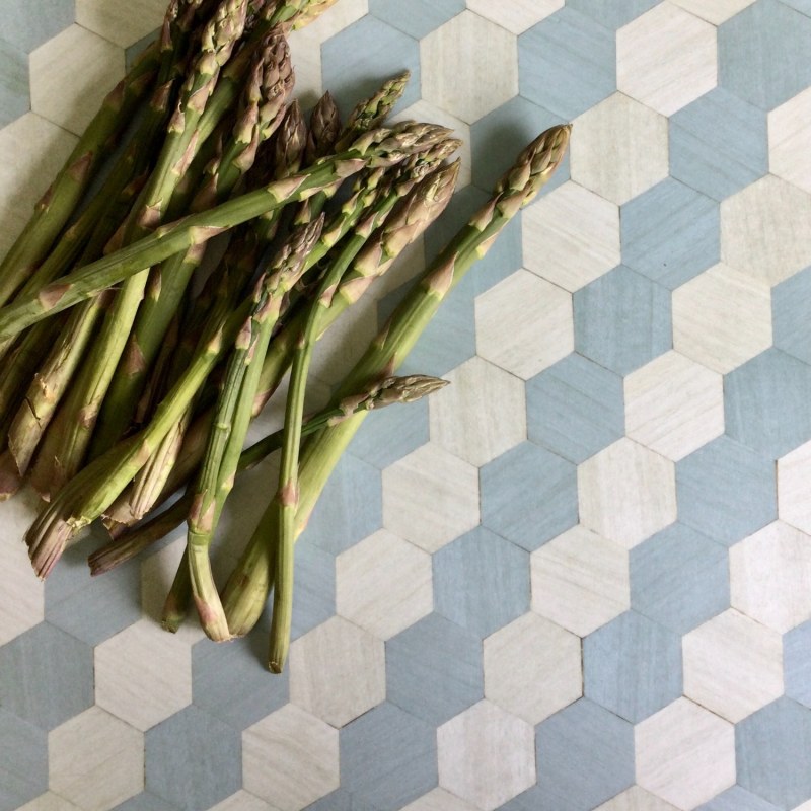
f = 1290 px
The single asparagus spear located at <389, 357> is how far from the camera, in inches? 18.4 inches
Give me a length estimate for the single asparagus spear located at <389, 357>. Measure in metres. 0.215 metres
